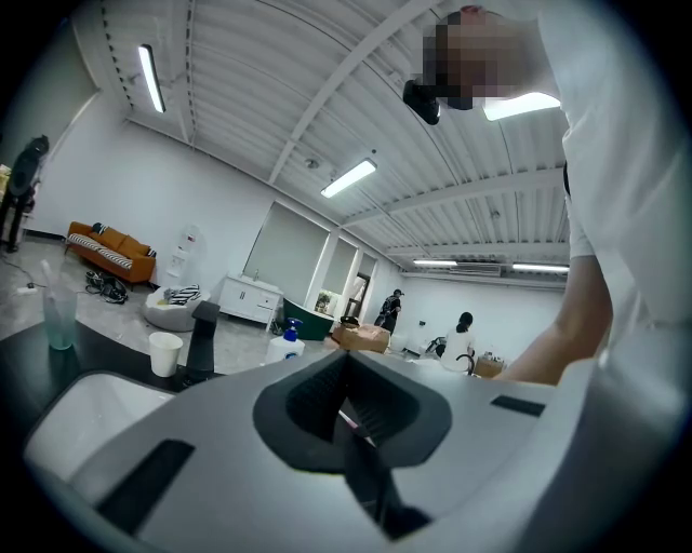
pixel (240, 173) depth (from camera) ... 2.68 m
estimated 3D distance, pixel (240, 173) to pixel (455, 206) ... 4.03 m
line length pixel (231, 224) to pixel (331, 172) ... 2.12 m
measured depth of pixel (331, 172) ... 2.43 m
